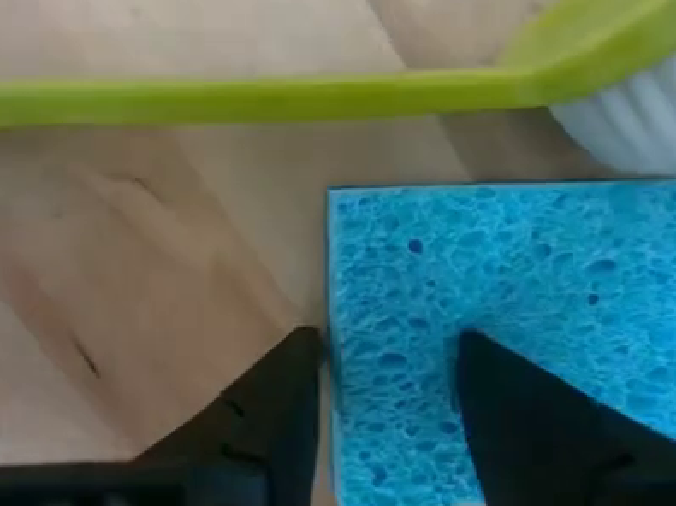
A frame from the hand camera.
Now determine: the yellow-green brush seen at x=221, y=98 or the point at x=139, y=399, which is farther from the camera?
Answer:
point at x=139, y=399
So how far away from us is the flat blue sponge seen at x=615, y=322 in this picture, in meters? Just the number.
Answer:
0.105
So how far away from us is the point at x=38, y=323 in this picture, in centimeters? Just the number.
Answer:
10.8
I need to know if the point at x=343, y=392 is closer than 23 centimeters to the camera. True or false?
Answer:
true
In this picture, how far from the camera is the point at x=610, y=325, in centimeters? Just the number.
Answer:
10.5
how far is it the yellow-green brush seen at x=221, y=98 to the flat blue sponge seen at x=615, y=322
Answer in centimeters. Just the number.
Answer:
8.3
